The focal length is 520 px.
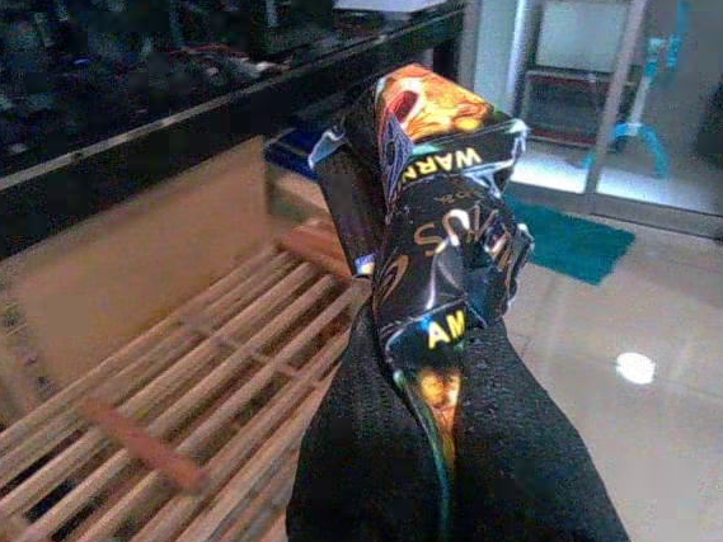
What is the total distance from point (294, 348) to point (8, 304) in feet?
0.967

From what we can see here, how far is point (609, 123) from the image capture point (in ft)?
4.898

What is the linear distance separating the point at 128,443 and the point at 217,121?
1.399 ft

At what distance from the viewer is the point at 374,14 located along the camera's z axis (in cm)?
108.4

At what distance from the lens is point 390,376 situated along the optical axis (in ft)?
0.211

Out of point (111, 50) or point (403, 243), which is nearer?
point (403, 243)

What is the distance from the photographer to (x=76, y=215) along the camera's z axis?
56.0 centimetres

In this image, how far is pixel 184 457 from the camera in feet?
1.533

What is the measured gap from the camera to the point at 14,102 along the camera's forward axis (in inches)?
23.10

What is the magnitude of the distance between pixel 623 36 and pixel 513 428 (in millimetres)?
1627

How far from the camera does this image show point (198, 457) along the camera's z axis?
1.660 ft

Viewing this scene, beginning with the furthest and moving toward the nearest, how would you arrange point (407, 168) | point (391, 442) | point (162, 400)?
point (162, 400)
point (407, 168)
point (391, 442)

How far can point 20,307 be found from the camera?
0.539 metres

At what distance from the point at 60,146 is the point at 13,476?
32.8cm

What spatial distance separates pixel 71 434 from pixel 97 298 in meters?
0.158

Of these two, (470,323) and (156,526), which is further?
(156,526)

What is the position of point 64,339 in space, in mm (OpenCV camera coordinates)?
(-336, 78, 588)

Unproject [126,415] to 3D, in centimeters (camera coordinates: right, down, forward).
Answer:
(-23.1, 14.3, 51.1)

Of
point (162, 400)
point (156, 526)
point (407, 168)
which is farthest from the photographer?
point (162, 400)

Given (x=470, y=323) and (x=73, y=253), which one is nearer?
(x=470, y=323)

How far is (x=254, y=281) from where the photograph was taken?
28.91 inches

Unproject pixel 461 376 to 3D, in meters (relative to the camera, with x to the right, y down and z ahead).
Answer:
(0.013, 0.014, 0.065)

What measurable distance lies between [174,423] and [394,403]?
0.524 metres
